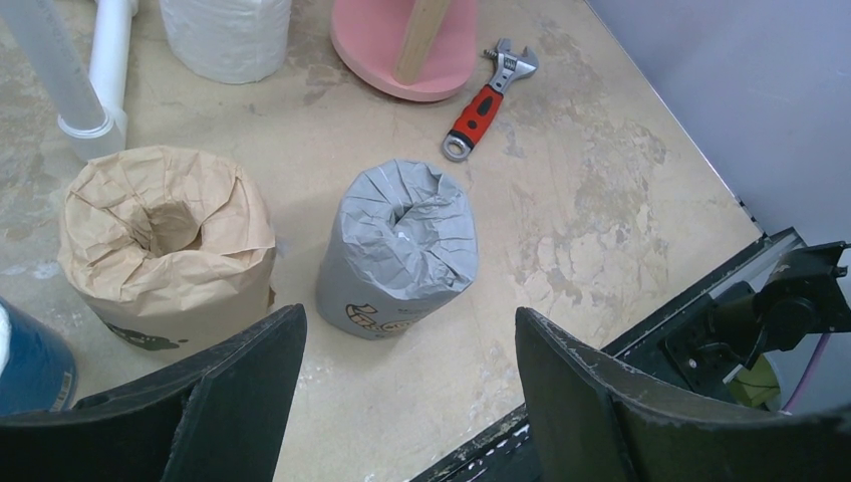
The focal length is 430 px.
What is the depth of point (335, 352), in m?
0.357
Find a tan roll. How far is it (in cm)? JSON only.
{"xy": [166, 241], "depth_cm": 27.0}
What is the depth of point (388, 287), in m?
0.278
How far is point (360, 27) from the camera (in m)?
0.489
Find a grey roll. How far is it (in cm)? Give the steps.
Position in the image: (401, 246)
Edges: (332, 231), (476, 276)
Apparent size = √((476 − 332)² + (276 − 231)²) = 151 px
Actual size ≈ 10.2 cm
Depth = focal length × actual size / apparent size = 430 × 10.2 / 151 = 29.0 cm
